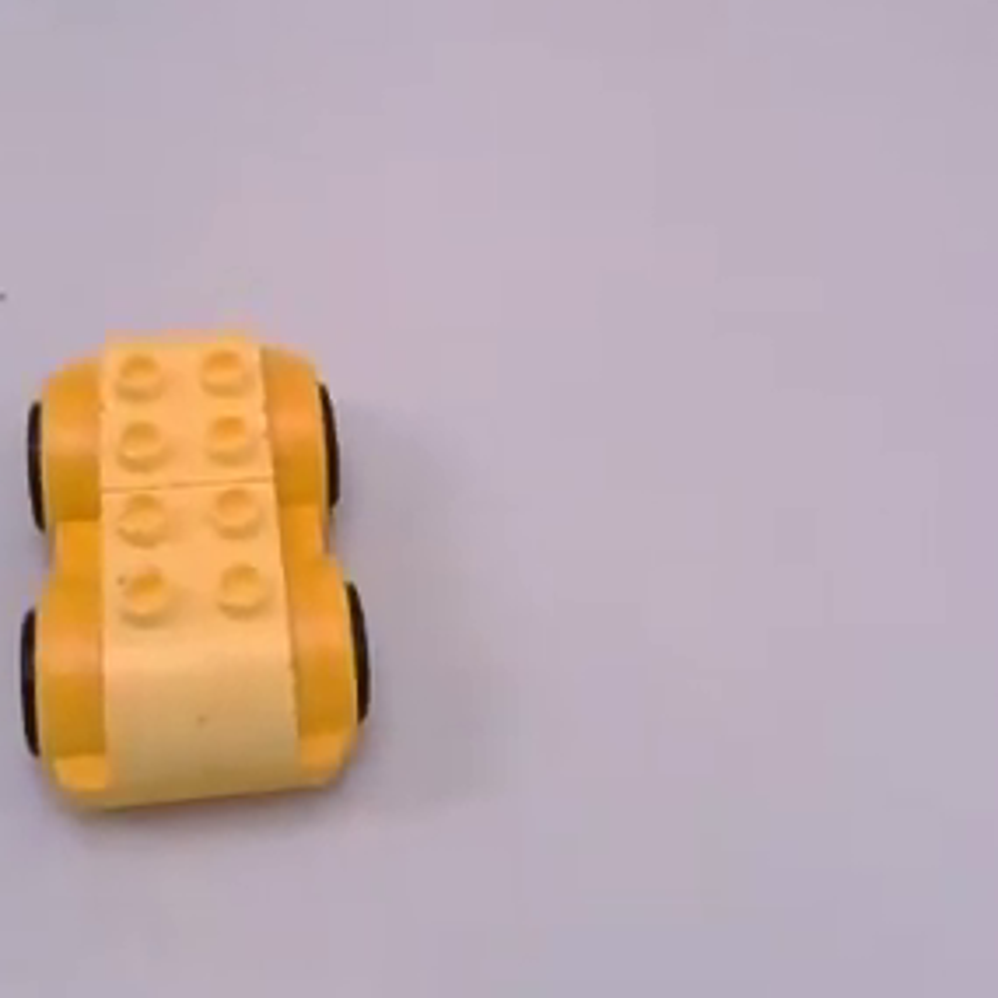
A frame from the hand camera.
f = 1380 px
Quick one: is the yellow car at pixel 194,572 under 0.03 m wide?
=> No.
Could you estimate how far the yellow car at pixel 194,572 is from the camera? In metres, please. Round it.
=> 0.24
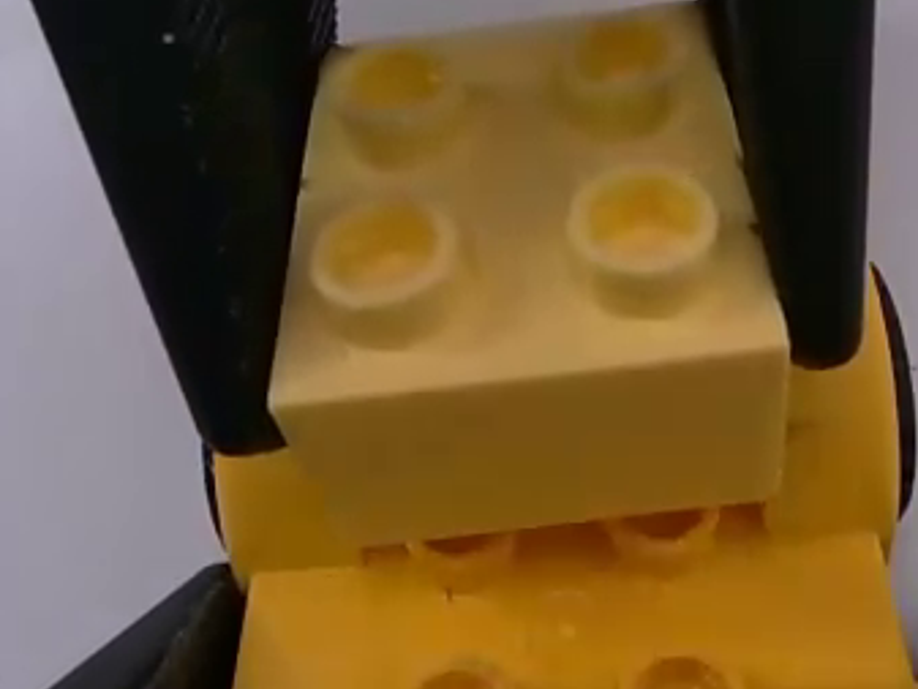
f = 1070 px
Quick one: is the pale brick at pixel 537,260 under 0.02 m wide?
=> No.
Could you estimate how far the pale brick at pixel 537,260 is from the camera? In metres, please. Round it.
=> 0.08
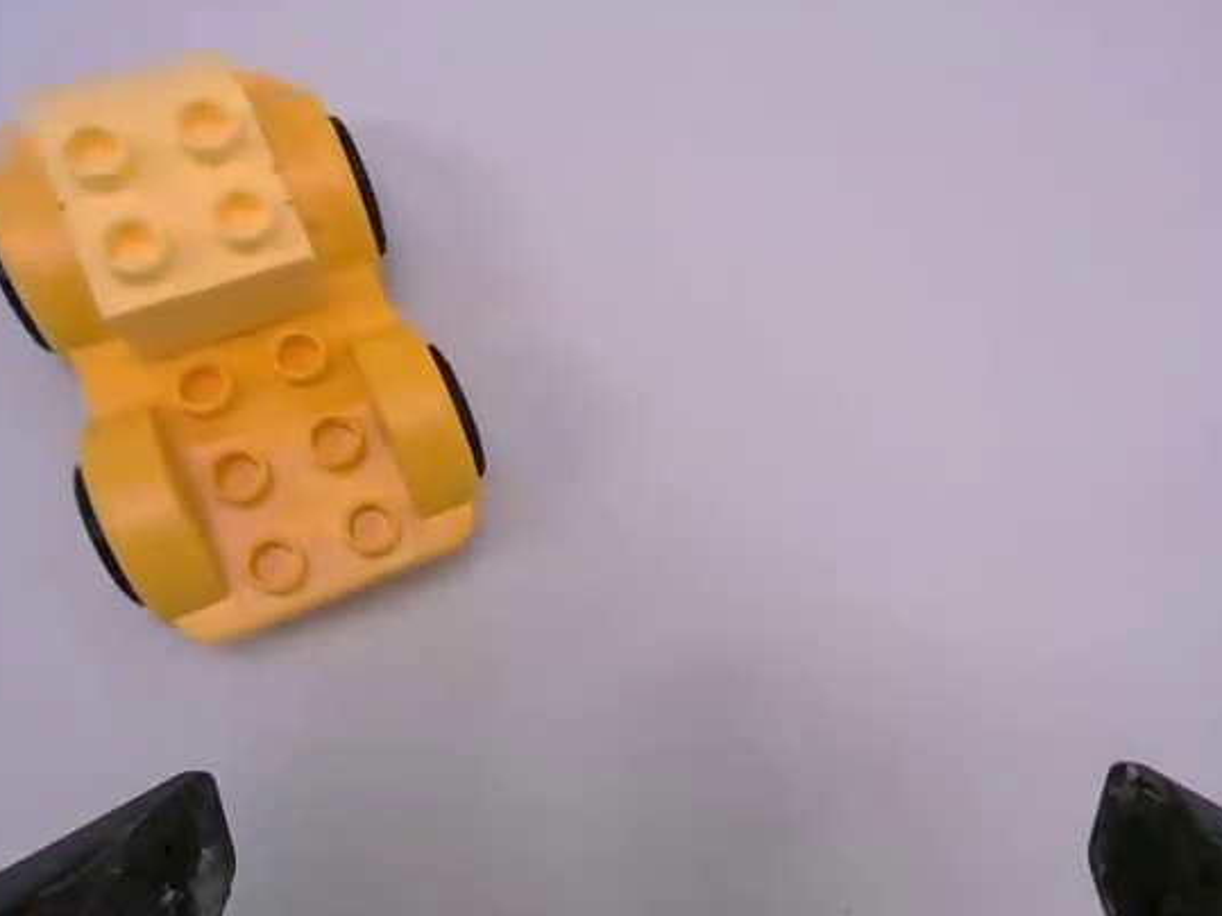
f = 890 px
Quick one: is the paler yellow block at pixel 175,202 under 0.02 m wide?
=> No.
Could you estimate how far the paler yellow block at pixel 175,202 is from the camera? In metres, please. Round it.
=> 0.13
